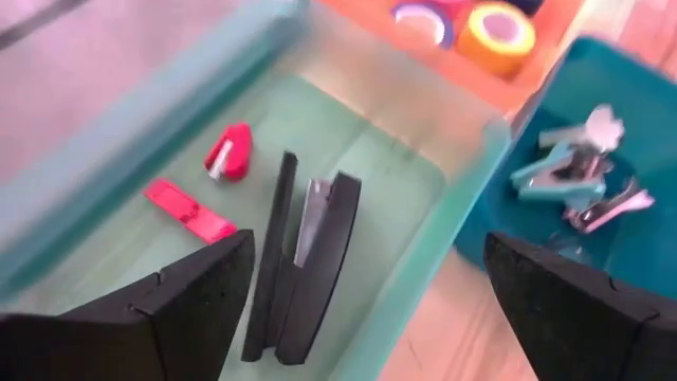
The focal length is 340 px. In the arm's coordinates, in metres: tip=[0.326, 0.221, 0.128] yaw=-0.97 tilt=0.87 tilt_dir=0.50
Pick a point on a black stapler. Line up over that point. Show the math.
Black stapler: pixel (297, 279)
Spot straight below the gripper: (335, 318)
Error right in the picture ≈ -0.024 m
Error up in the picture ≈ 0.014 m
Picture right, in the arm's axes = (cos(yaw), sin(yaw)) = (cos(-0.97), sin(-0.97)) = (0.565, -0.825)
Picture up, in the arm's axes = (-sin(yaw), cos(yaw)) = (0.825, 0.565)
Move = error right * picture right + error up * picture up = -0.024 * (0.565, -0.825) + 0.014 * (0.825, 0.565) = (-0.002, 0.028) m
Target = tip + move = (0.326, 0.221) + (-0.002, 0.028) = (0.324, 0.249) m
Distance to move = sqrt((-0.002)^2 + 0.028^2) = 0.028 m
Lined up to begin with (within 0.02 m)? 0.028 >= 0.02, so no
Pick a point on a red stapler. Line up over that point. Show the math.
Red stapler: pixel (209, 227)
Spot straight below the gripper: (335, 318)
Error right in the picture ≈ -0.081 m
Error up in the picture ≈ 0.048 m
Picture right, in the arm's axes = (cos(yaw), sin(yaw)) = (cos(-0.97), sin(-0.97)) = (0.565, -0.825)
Picture up, in the arm's axes = (-sin(yaw), cos(yaw)) = (0.825, 0.565)
Move = error right * picture right + error up * picture up = -0.081 * (0.565, -0.825) + 0.048 * (0.825, 0.565) = (-0.006, 0.094) m
Target = tip + move = (0.326, 0.221) + (-0.006, 0.094) = (0.320, 0.315) m
Distance to move = sqrt((-0.006)^2 + 0.094^2) = 0.094 m
Lined up to begin with (within 0.02 m)? 0.094 >= 0.02, so no
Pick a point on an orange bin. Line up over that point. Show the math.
Orange bin: pixel (506, 93)
Spot straight below the gripper: (335, 318)
Error right in the picture ≈ 0.099 m
Error up in the picture ≈ 0.124 m
Picture right, in the arm's axes = (cos(yaw), sin(yaw)) = (cos(-0.97), sin(-0.97)) = (0.565, -0.825)
Picture up, in the arm's axes = (-sin(yaw), cos(yaw)) = (0.825, 0.565)
Move = error right * picture right + error up * picture up = 0.099 * (0.565, -0.825) + 0.124 * (0.825, 0.565) = (0.158, -0.012) m
Target = tip + move = (0.326, 0.221) + (0.158, -0.012) = (0.484, 0.209) m
Distance to move = sqrt(0.158^2 + (-0.012)^2) = 0.158 m
Lined up to begin with (within 0.02 m)? 0.158 >= 0.02, so no
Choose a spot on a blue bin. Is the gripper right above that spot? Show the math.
Blue bin: pixel (600, 77)
Spot straight below the gripper: (335, 318)
Error right in the picture ≈ 0.198 m
Error up in the picture ≈ 0.170 m
Picture right, in the arm's axes = (cos(yaw), sin(yaw)) = (cos(-0.97), sin(-0.97)) = (0.565, -0.825)
Picture up, in the arm's axes = (-sin(yaw), cos(yaw)) = (0.825, 0.565)
Move = error right * picture right + error up * picture up = 0.198 * (0.565, -0.825) + 0.170 * (0.825, 0.565) = (0.252, -0.067) m
Target = tip + move = (0.326, 0.221) + (0.252, -0.067) = (0.578, 0.154) m
Distance to move = sqrt(0.252^2 + (-0.067)^2) = 0.261 m
Lined up (within 0.02 m)? 0.261 >= 0.02, so no
